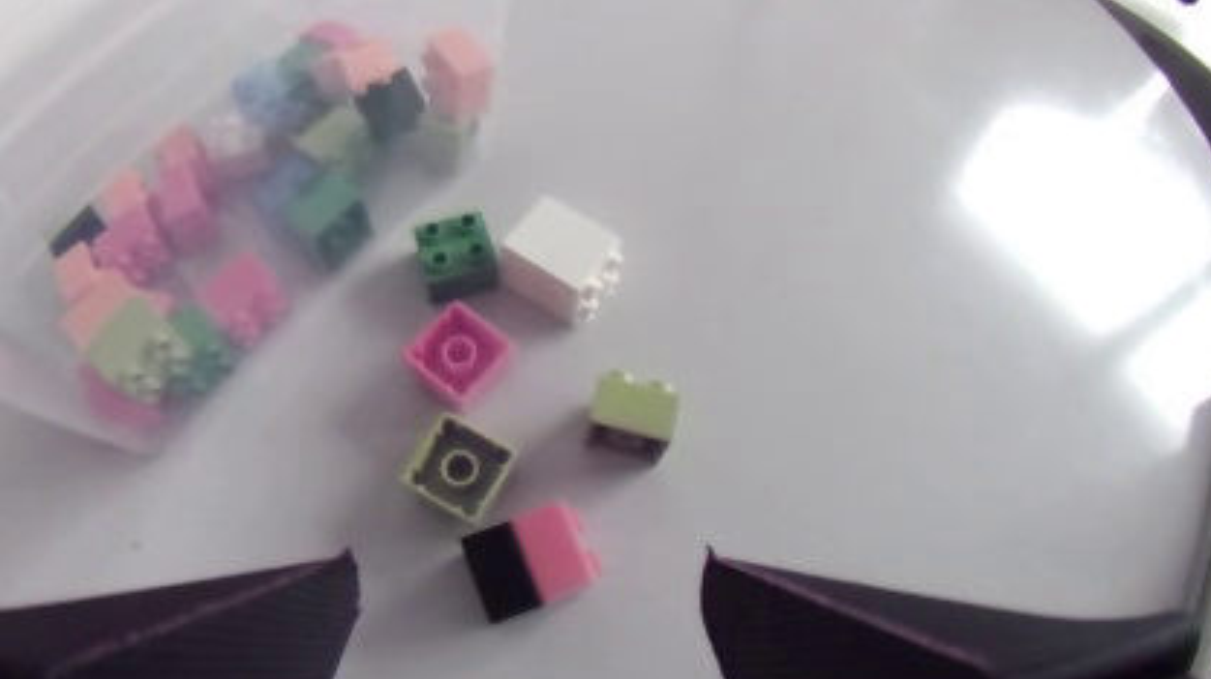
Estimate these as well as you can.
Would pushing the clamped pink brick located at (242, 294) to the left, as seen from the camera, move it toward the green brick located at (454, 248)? no
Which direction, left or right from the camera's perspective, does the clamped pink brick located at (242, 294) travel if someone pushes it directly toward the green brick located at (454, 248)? right
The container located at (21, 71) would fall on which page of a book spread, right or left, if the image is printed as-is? left
